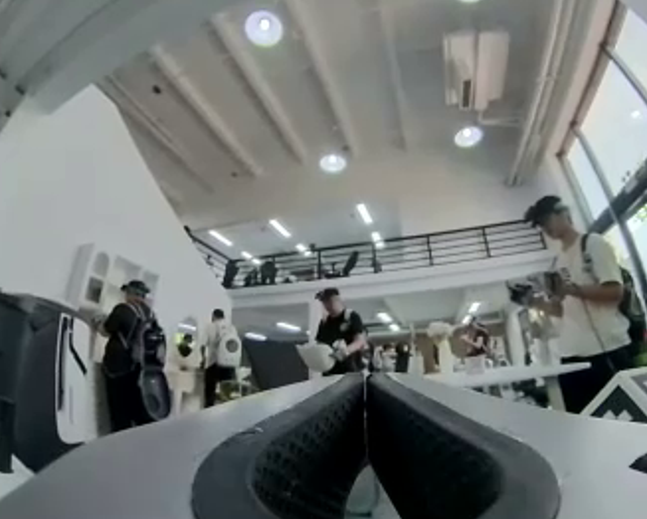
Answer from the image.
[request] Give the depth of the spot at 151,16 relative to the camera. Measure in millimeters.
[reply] 1116
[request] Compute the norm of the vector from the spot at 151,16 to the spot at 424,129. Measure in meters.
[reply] 5.887
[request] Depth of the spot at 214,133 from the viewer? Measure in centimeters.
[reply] 628.2
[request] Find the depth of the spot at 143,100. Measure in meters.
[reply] 5.315
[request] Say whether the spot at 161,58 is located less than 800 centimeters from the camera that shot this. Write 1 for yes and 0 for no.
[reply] 1
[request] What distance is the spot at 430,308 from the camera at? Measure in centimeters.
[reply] 684.3
